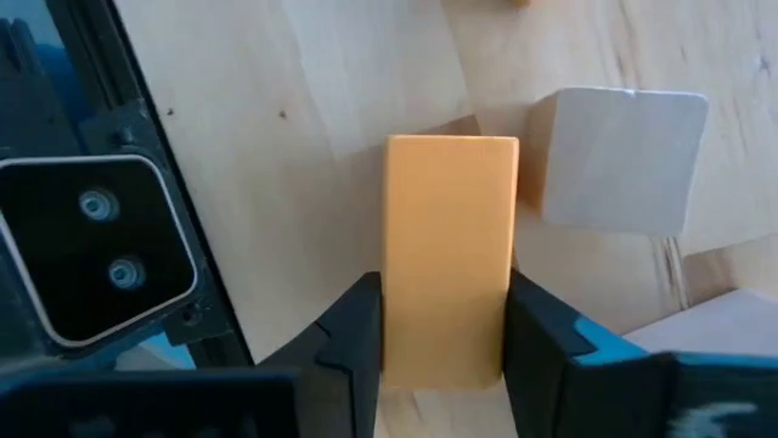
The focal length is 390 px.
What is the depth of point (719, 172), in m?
0.105
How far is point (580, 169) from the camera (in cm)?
8.2
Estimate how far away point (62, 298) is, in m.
0.083
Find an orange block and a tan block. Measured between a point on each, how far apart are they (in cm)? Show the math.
Orange block: at (449, 248), depth ≈ 8.8 cm
Tan block: at (620, 159), depth ≈ 8.1 cm
Gap in the image plane ≈ 3.9 cm
Depth gap = 8.8 - 8.1 = 0.7 cm
Straight-line distance = √(gap in the image plane² + depth gap²) = √(3.9² + 0.7²) = 4.0 cm
